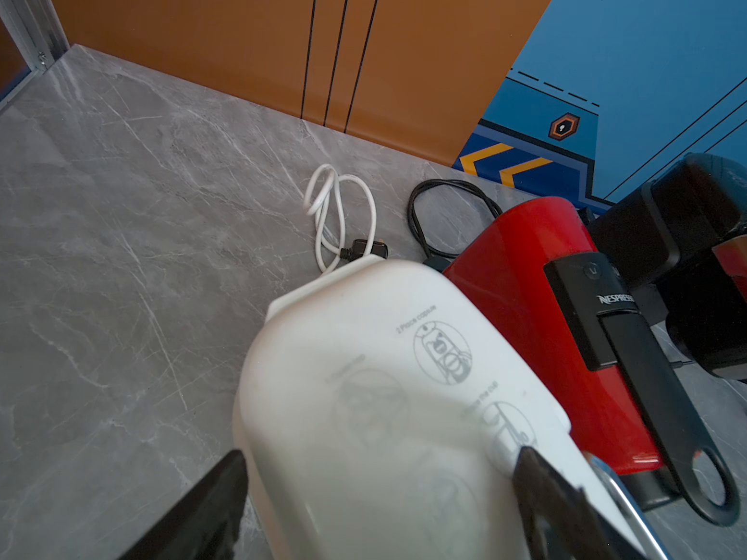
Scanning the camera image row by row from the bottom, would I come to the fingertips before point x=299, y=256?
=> Yes.
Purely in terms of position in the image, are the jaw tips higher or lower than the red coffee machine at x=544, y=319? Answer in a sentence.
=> In the image, the jaw tips appear lower than the red coffee machine at x=544, y=319.
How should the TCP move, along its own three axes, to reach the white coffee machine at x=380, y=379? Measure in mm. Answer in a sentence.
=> The fingertips will meet the white coffee machine at x=380, y=379 after a gripper-frame move of 1 mm to the left, 15 mm up and 18 mm forward.
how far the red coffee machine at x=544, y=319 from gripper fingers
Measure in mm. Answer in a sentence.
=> Distance from the claw tips to the red coffee machine at x=544, y=319 is estimated at 175 mm.
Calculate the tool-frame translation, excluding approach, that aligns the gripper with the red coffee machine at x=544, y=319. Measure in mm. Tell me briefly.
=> You'd move 114 mm to the right and 35 mm down.
